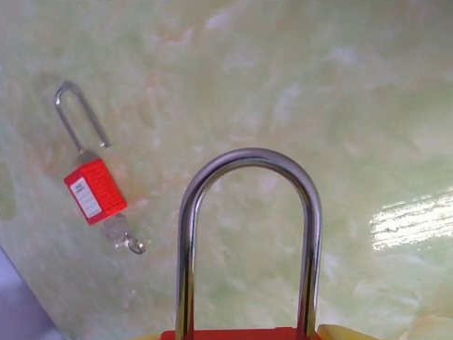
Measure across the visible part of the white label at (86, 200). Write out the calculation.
True size ≈ 3.1 cm
Opposite edges: (76, 181), (94, 215)
Size in the image = sqrt((94 - 76)^2 + (215 - 181)^2) = 38 px
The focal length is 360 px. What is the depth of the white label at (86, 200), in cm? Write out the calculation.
Depth = focal length * true size / size in the image = 360 * 3.1 / 38 = 29.4 cm
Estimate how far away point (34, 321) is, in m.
0.644
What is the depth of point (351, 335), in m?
0.086
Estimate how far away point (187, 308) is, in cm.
7.6
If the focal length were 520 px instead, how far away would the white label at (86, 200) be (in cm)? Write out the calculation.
Depth = focal length * true size / size in the image = 520 * 3.1 / 38 = 42.4 cm
